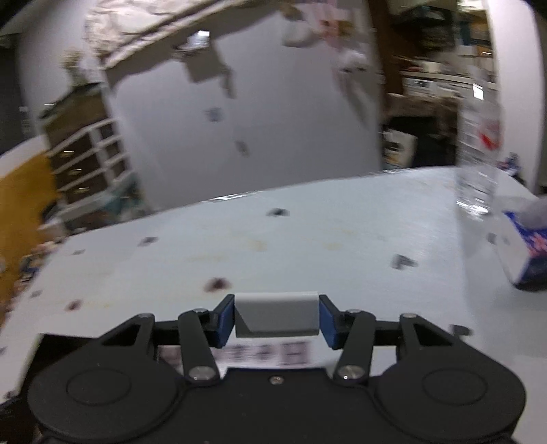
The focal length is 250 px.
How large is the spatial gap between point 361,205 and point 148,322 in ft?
1.23

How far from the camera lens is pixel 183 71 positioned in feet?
2.66

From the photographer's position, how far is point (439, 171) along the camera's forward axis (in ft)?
1.46

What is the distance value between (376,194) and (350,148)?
2.182ft

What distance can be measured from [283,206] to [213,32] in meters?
0.82

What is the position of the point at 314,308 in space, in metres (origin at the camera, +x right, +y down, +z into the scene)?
(0.017, 0.035, 0.120)

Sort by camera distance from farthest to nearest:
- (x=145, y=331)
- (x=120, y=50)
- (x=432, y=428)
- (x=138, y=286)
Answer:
(x=120, y=50) > (x=138, y=286) > (x=145, y=331) > (x=432, y=428)

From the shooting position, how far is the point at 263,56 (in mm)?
790

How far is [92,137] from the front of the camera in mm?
749

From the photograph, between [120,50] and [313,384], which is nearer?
[313,384]

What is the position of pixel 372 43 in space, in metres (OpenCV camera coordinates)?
(0.374, -0.775, 0.753)

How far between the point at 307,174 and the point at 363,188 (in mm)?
648

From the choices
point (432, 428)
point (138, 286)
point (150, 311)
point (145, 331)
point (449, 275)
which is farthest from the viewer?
point (138, 286)

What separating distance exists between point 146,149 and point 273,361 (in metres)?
1.12

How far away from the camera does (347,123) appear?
36.97 inches

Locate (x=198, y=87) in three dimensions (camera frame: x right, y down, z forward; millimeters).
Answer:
(-327, -599, 861)

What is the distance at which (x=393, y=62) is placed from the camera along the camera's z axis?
2.28 m

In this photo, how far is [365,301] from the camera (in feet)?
0.82

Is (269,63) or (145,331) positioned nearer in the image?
(145,331)

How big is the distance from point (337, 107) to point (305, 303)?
3.214ft

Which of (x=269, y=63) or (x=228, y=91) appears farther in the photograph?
(x=228, y=91)

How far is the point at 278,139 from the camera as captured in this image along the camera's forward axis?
99.0 cm

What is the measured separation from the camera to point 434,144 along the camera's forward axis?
85.2 cm
